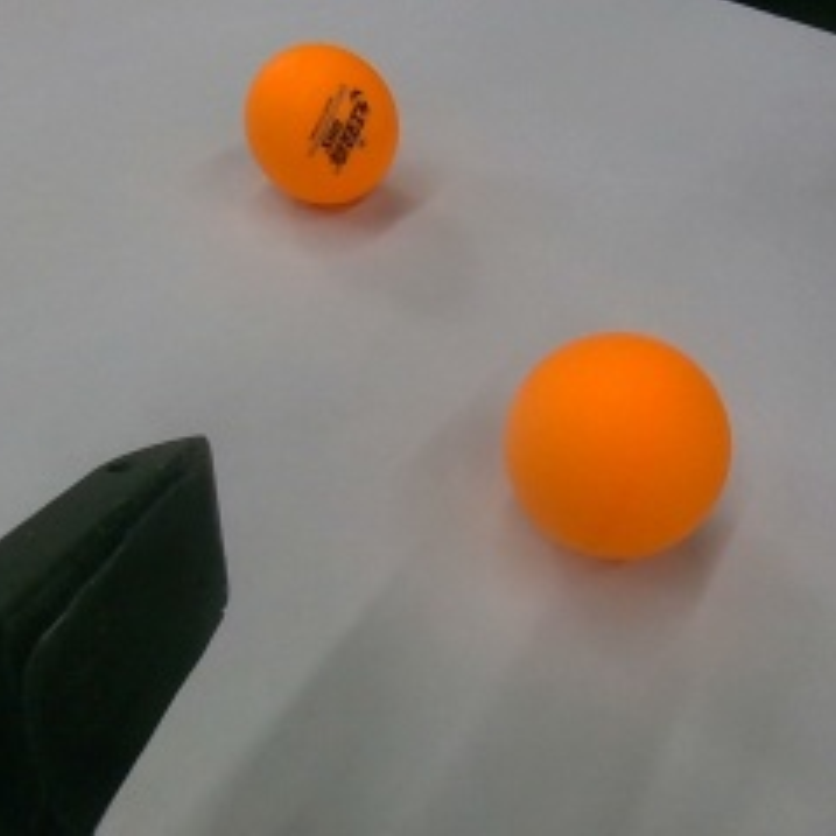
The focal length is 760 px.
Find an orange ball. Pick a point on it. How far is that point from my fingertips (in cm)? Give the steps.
Where the fingertips would meet: at (565, 467), depth ≈ 11.4 cm
Orange ball: at (617, 428), depth ≈ 11.9 cm
Ahead = object depth − fingertip depth = 11.9 − 11.4 = 0.5 cm
Right of the fingertips ≈ 0.9 cm
Down from the fingertips ≈ -0.6 cm
Distance = √(ahead² + right² + down²) = √(0.5² + 0.9² + (-0.6)²) = 1.2 cm
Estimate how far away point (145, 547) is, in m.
0.07
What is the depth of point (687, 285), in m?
0.21
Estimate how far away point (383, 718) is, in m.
0.12
